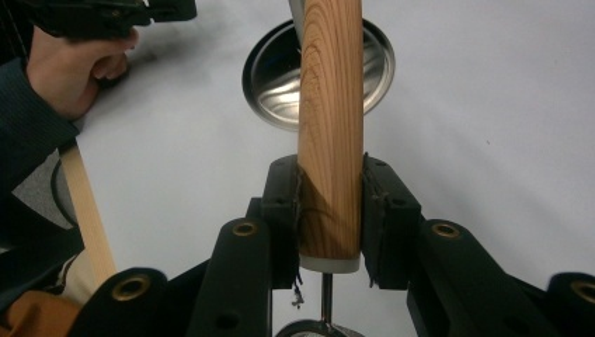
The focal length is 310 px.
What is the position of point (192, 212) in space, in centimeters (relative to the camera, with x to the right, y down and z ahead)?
(-8.9, 3.9, 26.2)

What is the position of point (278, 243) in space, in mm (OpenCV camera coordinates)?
(-5, 19, 78)

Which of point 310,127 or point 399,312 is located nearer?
point 310,127

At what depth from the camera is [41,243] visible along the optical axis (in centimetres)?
41.8

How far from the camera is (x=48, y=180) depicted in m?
1.193

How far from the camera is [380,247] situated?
3.08 inches

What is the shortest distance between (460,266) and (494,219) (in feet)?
0.611

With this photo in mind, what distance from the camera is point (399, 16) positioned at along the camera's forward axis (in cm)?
30.8

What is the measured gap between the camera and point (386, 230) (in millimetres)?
76

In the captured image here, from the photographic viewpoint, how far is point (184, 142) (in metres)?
0.295

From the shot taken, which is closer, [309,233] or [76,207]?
[309,233]

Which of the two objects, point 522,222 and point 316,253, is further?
point 522,222

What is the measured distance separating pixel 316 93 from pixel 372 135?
168 mm

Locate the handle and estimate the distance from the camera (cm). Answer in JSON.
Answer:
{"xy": [330, 106], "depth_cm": 9.8}

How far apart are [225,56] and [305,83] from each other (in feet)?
0.845

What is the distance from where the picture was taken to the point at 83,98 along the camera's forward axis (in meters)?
0.321

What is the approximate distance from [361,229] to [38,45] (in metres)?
0.339

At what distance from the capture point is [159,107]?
0.321 metres
